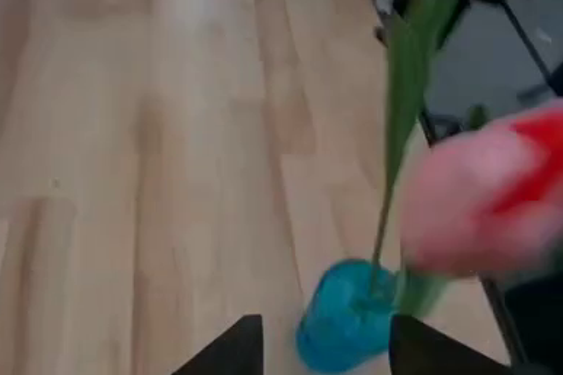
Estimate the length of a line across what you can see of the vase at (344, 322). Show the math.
Real size ≈ 8.3 cm
Edges: (337, 372), (354, 260)
Size in pixels = √((354 - 337)² + (372 - 260)²) = 113 px
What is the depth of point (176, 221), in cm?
41.0
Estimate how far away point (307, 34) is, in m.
0.618
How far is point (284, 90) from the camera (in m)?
0.544
